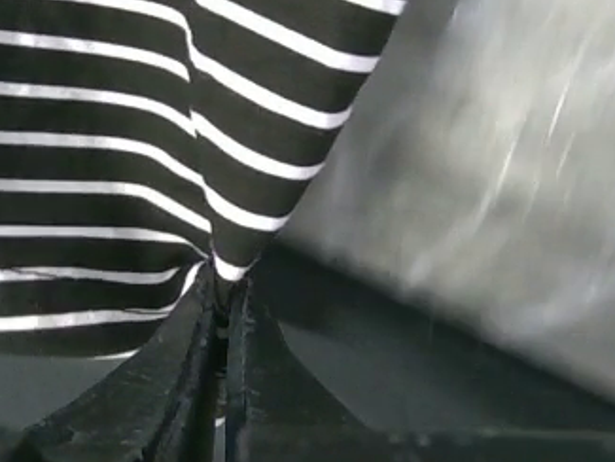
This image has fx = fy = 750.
* **the striped fabric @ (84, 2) observed depth (centimeters):** 14.7
* **the striped fabric lateral position vs fingertips (centimeters; use signs: + is left):** 2.9
